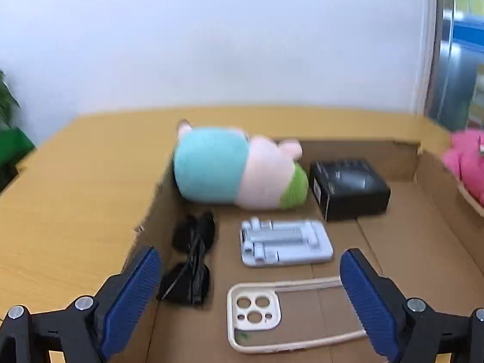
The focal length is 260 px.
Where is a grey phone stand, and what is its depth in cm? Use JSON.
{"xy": [284, 241], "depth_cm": 30.6}
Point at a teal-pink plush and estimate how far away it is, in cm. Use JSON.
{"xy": [239, 170], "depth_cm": 33.6}
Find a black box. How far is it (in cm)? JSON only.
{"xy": [349, 187], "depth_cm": 35.3}
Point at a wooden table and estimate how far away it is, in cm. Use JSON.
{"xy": [55, 205], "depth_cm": 37.4}
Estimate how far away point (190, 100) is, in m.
0.855
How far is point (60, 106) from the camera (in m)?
0.805
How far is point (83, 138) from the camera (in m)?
0.630
